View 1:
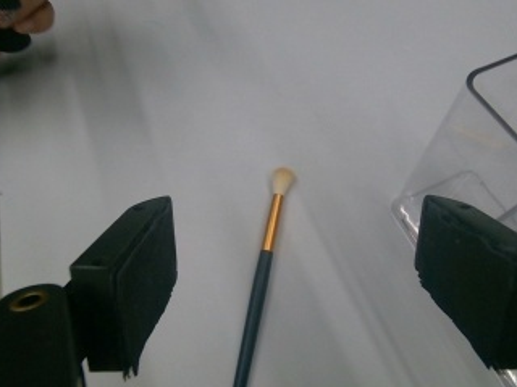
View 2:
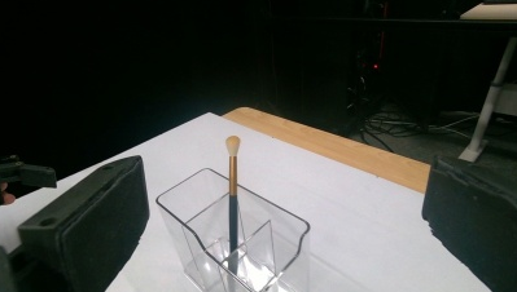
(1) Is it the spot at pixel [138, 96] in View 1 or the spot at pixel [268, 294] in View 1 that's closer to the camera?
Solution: the spot at pixel [268, 294] in View 1
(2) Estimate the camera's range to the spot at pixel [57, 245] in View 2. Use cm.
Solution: about 5.3 centimeters
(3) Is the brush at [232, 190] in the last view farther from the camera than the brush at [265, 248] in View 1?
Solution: yes
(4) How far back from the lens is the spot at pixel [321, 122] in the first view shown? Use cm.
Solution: about 23.7 centimeters
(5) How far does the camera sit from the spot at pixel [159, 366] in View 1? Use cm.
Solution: about 17.9 centimeters
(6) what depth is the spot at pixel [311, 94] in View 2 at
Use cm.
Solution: about 168.9 centimeters
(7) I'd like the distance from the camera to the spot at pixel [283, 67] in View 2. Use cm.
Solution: about 154.7 centimeters
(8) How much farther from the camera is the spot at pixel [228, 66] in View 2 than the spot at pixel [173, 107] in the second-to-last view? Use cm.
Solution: 119.7 centimeters
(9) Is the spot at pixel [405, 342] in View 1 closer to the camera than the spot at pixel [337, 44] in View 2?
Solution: yes
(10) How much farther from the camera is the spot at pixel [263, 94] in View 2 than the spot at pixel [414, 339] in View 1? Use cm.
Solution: 137.8 centimeters
